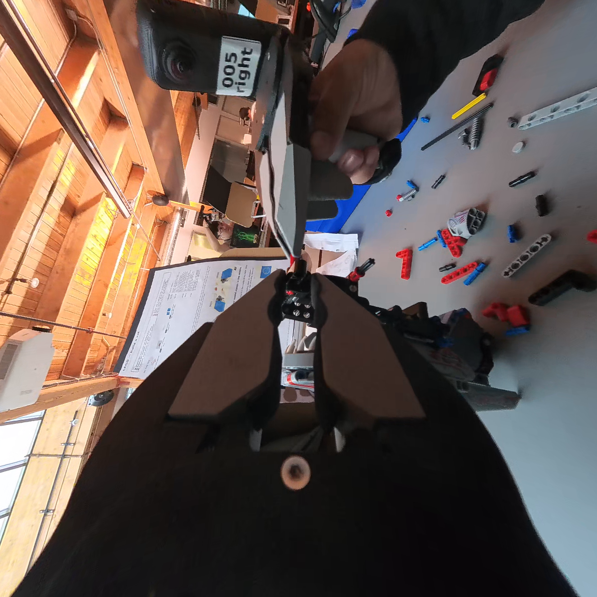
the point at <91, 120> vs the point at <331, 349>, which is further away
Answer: the point at <91, 120>
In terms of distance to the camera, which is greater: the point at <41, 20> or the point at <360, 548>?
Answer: the point at <41, 20>
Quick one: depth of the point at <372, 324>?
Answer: 94 millimetres
